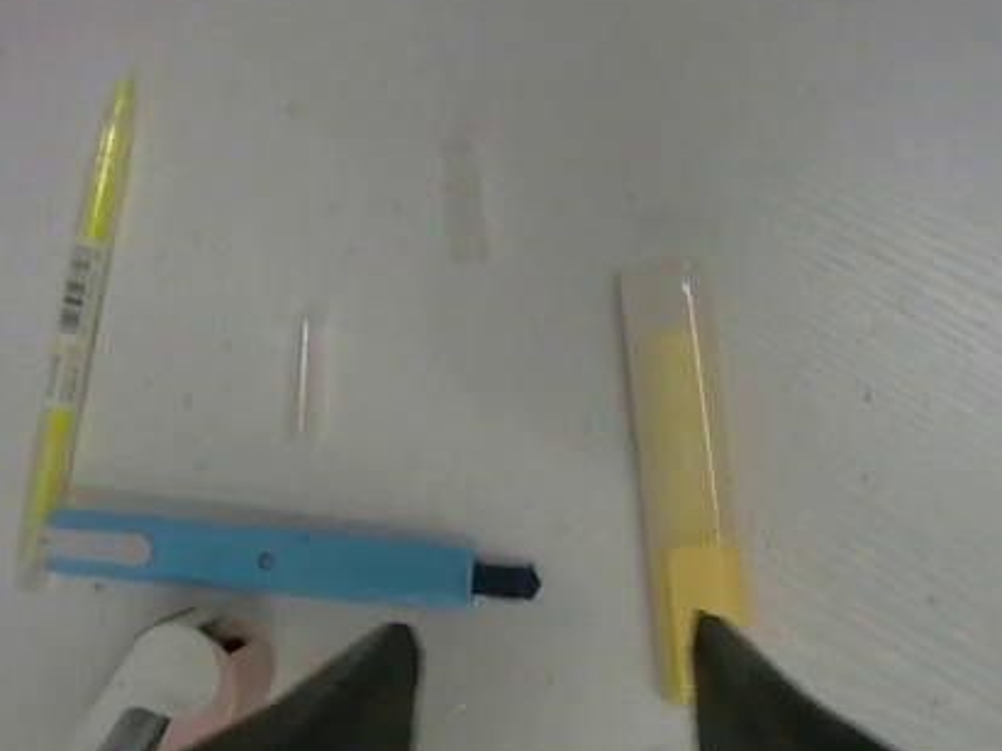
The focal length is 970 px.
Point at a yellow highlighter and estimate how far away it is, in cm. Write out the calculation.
Location: (108, 169)
Opposite edges: (30, 583), (122, 79)
Size in the image = sqrt((122 - 30)**2 + (583 - 79)**2) = 512 px
Actual size ~ 14.6 cm
Depth = focal length * actual size / size in the image = 970 * 14.6 / 512 = 27.7 cm
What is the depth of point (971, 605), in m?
0.26
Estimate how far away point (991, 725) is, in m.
0.26
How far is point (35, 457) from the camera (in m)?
0.28
